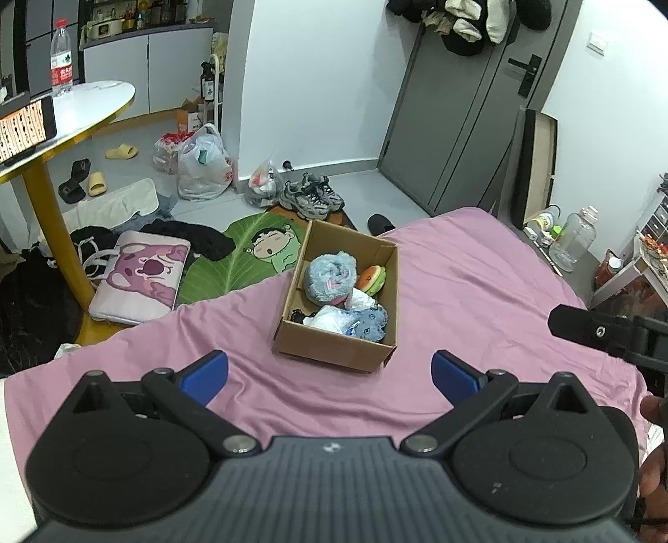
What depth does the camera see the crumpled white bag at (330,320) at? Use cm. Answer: ~43.2cm
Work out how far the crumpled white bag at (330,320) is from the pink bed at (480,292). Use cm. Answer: ~35.5cm
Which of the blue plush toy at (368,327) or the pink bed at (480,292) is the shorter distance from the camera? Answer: The blue plush toy
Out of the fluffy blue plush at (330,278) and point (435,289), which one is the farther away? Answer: Point (435,289)
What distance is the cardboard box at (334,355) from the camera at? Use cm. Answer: ~41.3cm
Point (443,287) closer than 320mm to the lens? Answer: No
